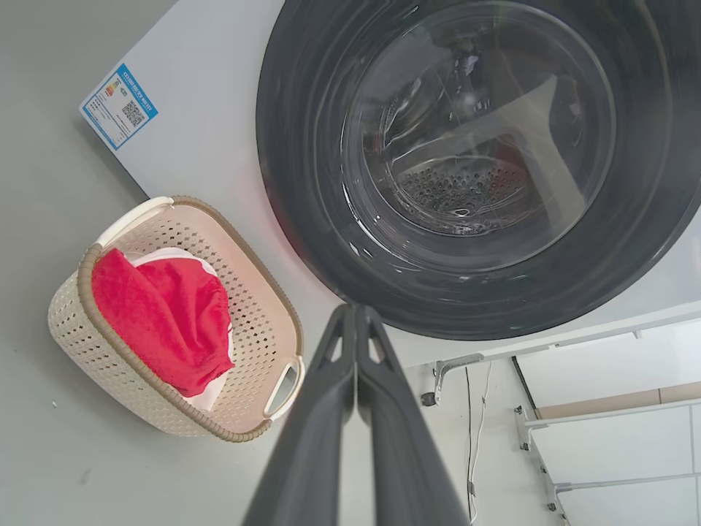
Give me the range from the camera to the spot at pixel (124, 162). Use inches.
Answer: It's roughly 20.2 in from the lens.
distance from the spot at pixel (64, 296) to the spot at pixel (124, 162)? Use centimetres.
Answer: 24.4 cm or so.
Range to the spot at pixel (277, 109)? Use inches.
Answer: It's about 15.8 in away.
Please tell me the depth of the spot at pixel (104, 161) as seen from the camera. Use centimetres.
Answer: The camera is 52.9 cm from the spot at pixel (104, 161).
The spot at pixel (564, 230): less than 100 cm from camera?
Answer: Yes.
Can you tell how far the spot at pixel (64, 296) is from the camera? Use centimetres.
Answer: Looks like 34.6 cm.
